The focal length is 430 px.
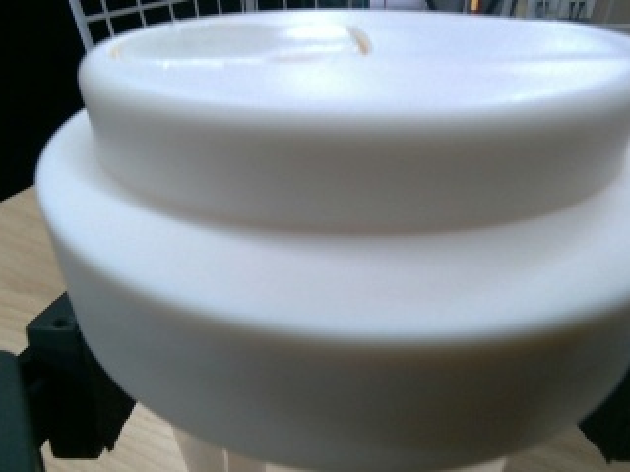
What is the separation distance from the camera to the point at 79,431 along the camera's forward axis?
0.08 meters

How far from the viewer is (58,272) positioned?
30.9cm

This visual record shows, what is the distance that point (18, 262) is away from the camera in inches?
12.64

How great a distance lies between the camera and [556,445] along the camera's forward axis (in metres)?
0.19

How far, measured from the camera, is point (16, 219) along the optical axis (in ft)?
1.23
